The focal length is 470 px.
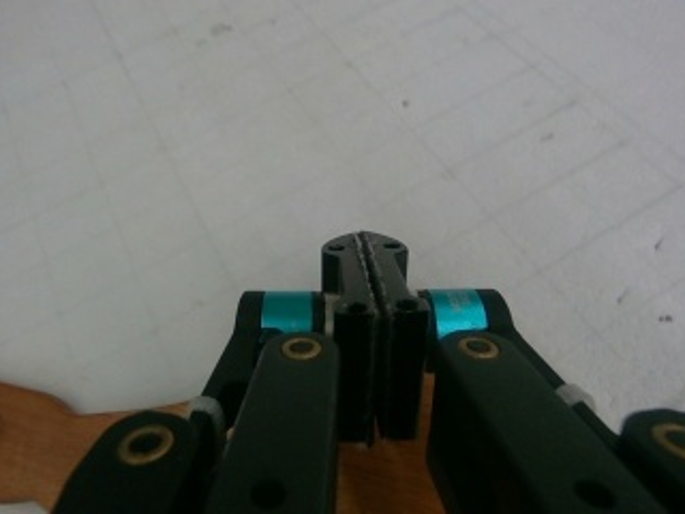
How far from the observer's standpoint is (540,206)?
131 mm

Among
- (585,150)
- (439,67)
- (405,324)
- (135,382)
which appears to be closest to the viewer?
(405,324)

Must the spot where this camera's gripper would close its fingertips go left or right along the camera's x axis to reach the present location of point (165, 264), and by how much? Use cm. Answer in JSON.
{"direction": "left", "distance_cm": 5.2}

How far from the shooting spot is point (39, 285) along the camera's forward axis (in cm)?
13.1

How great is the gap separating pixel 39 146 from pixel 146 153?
4.2 cm

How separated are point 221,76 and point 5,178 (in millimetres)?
83

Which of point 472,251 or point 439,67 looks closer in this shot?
point 472,251

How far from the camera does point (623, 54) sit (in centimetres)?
15.5

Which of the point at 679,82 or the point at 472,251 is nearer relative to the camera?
the point at 472,251

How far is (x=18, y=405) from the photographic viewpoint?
108 millimetres

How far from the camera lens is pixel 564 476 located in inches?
1.88

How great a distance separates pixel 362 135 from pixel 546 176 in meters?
0.055

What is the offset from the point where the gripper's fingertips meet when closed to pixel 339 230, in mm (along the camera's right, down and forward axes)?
(-2, -14, 19)

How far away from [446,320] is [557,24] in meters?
0.139

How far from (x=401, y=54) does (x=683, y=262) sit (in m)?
0.106

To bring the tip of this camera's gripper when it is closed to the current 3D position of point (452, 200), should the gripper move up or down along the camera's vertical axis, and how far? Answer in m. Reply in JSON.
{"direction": "up", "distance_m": 0.022}

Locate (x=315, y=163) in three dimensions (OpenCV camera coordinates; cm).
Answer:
(-0.9, -2.9, 14.4)

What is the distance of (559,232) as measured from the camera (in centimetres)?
12.7

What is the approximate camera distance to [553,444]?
0.052 metres

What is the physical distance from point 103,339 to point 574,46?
17.3 centimetres

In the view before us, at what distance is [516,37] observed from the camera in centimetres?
16.4

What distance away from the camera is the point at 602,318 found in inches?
4.53

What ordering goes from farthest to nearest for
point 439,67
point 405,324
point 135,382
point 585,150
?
point 439,67, point 585,150, point 135,382, point 405,324

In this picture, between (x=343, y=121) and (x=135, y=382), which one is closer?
(x=135, y=382)

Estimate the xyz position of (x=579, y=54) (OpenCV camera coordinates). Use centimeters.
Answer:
(7.7, -6.6, 15.7)

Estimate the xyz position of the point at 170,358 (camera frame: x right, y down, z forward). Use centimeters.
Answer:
(-4.5, 2.6, 11.8)

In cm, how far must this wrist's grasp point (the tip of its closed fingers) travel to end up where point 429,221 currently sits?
3.3
